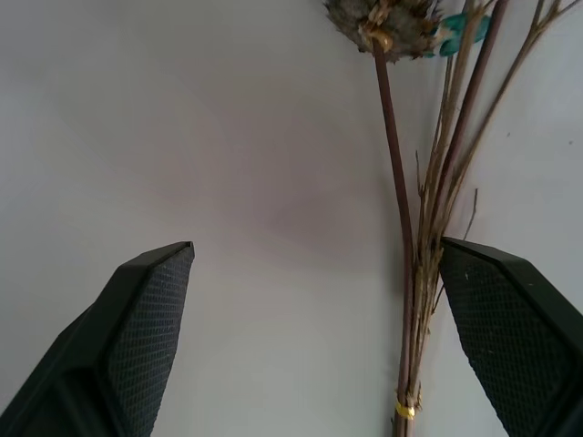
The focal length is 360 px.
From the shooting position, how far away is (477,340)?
0.08 m

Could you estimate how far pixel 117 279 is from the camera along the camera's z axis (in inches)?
2.87

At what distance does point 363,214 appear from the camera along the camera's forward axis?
0.371 feet

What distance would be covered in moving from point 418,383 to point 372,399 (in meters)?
0.02

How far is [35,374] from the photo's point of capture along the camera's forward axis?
0.192 ft

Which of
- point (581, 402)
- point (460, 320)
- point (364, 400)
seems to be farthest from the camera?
point (364, 400)

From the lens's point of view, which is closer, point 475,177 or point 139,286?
point 139,286

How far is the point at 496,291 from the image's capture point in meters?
0.07

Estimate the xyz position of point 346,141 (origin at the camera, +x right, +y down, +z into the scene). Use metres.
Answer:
(0.018, -0.023, 0.109)

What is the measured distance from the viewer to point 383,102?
0.329 feet

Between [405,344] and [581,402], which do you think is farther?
[405,344]

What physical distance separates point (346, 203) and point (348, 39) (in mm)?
48

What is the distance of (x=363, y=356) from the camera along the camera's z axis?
12.5 cm

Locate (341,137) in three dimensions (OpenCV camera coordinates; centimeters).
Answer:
(1.7, -2.4, 10.9)

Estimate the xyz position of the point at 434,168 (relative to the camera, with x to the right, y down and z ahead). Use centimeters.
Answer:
(4.1, -1.3, 9.8)

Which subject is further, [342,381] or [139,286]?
[342,381]

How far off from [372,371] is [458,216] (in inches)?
2.41

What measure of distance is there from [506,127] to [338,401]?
4.19 inches

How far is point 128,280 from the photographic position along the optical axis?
0.236ft

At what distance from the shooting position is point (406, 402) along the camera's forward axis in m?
0.12

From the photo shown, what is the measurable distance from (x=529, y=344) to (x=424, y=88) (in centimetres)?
7.2

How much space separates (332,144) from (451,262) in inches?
1.88

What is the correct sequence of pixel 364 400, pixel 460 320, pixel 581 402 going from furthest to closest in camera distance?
1. pixel 364 400
2. pixel 460 320
3. pixel 581 402
